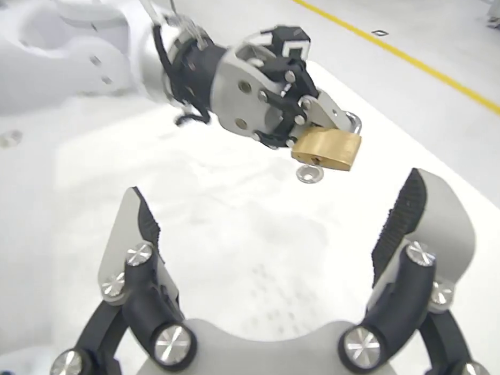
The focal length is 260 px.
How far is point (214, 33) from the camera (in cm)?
261.9
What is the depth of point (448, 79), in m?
1.852
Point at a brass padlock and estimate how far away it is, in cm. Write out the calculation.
Position in the image: (328, 149)
Endpoints: (297, 141), (357, 154)
Apparent size = sqrt((357 - 297)^2 + (154 - 141)^2) = 61 px
Physical size: about 4.6 cm
Distance = focal length * physical size / apparent size = 260 * 4.6 / 61 = 19.6 cm
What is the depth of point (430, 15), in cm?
266.1
